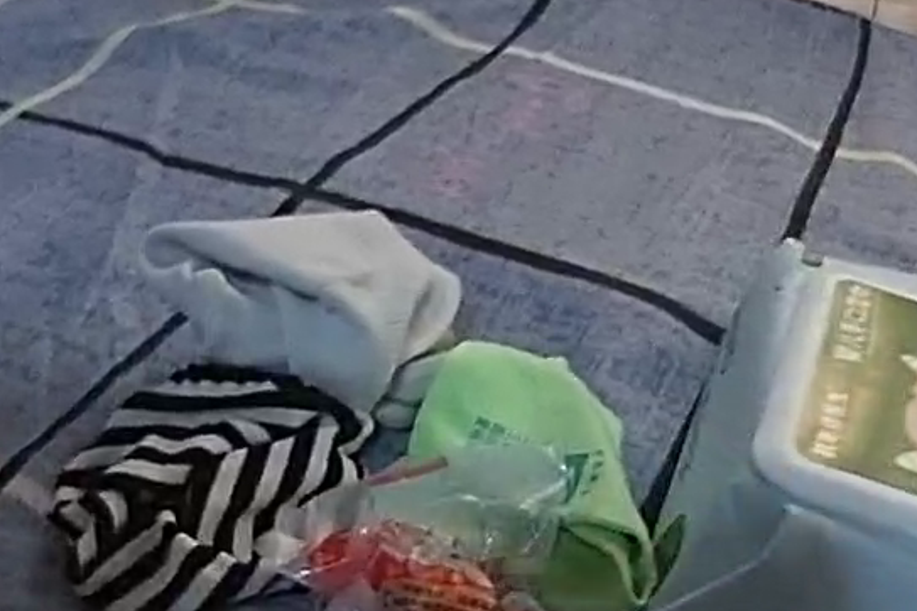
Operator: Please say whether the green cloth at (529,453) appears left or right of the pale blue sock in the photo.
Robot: right
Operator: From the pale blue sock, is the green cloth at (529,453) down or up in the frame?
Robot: down
